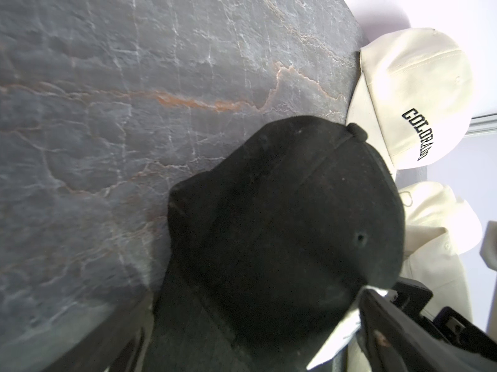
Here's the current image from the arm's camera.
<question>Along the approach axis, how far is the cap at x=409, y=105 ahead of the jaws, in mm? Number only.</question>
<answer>201</answer>
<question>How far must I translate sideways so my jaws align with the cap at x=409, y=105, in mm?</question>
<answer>189 to the right</answer>
